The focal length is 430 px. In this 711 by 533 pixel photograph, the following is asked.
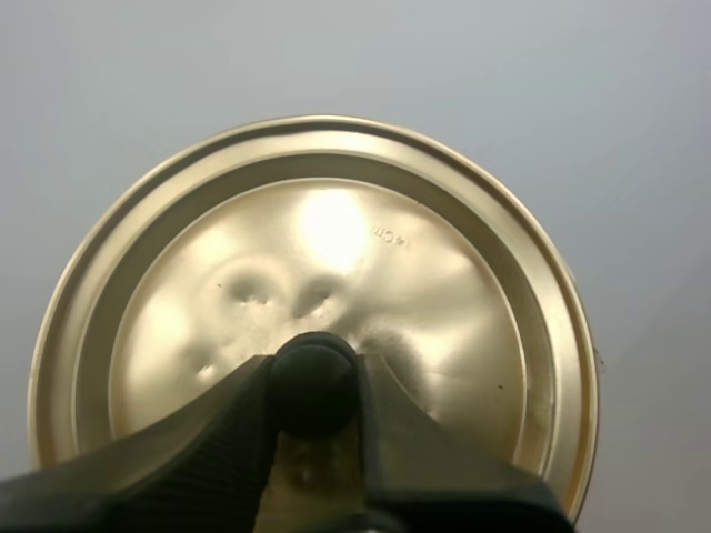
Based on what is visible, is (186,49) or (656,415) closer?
(186,49)

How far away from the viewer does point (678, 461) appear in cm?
47.9

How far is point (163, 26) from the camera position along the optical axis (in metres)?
0.347

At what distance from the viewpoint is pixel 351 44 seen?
363mm

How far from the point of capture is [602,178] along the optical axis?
398 mm

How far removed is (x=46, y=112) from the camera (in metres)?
0.339

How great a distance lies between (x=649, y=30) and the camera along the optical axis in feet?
1.284

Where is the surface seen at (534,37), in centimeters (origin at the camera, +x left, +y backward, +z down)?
(-15.2, -37.9, -20.2)

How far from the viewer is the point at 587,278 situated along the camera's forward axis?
1.347 ft

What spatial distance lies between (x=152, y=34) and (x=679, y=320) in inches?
22.01

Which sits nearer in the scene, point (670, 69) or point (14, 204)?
point (14, 204)

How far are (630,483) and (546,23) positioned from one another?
48.5 cm

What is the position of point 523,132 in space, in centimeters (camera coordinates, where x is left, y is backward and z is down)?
(-14.3, -38.4, -11.9)

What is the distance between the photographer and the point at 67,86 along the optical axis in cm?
34.1

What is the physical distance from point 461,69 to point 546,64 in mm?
78

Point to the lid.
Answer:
(323, 245)

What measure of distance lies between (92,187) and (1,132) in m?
0.076
